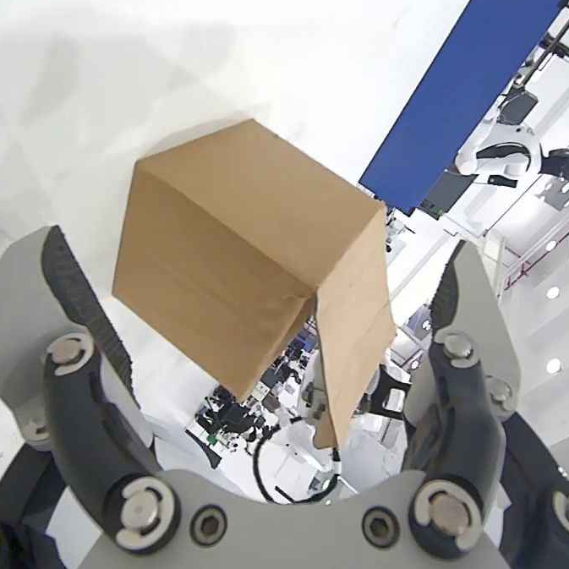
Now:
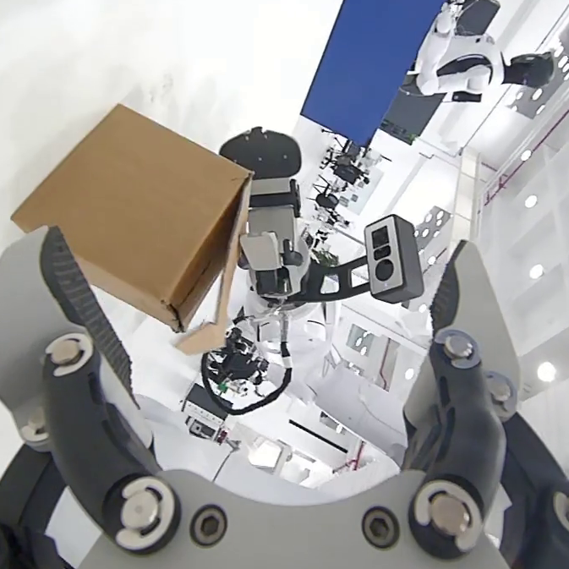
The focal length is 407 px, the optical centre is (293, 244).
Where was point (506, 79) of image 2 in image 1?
[543, 169]
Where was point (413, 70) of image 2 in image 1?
[459, 150]
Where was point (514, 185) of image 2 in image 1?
[537, 274]
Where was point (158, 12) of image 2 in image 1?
[313, 77]
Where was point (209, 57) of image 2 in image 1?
[327, 118]
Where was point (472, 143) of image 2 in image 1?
[497, 226]
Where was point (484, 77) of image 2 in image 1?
[521, 164]
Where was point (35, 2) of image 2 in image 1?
[255, 60]
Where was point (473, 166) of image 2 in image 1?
[496, 250]
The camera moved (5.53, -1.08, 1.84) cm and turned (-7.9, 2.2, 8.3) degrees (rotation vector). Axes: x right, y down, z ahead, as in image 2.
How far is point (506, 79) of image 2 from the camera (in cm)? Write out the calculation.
In image 1: (543, 169)
Lens distortion: small
With the camera's turn undone = (543, 169) rotated by (7.9, -2.2, -8.3) degrees = (514, 76)
Shift in x = 514 - 506 = 8 px, too small to triangulate
Depth ≈ 223.4 cm
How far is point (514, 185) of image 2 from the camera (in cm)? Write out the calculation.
In image 1: (537, 274)
Lens distortion: small
With the camera's turn undone = (537, 274) rotated by (7.9, -2.2, -8.3) degrees = (515, 184)
Shift in x = 515 - 514 = 1 px, too small to triangulate
Depth ≈ 785.3 cm
